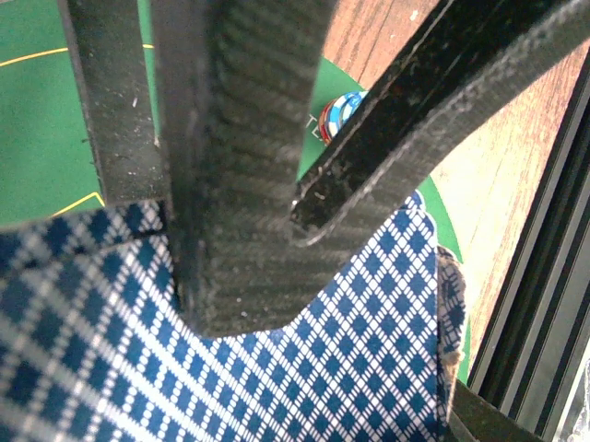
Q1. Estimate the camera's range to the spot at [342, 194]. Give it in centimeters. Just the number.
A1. 5

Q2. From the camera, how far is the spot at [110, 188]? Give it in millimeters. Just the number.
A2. 66

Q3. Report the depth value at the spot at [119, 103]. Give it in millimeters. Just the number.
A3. 62

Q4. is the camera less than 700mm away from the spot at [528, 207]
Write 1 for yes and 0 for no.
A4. 1

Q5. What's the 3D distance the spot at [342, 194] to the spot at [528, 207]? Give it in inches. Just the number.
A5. 13

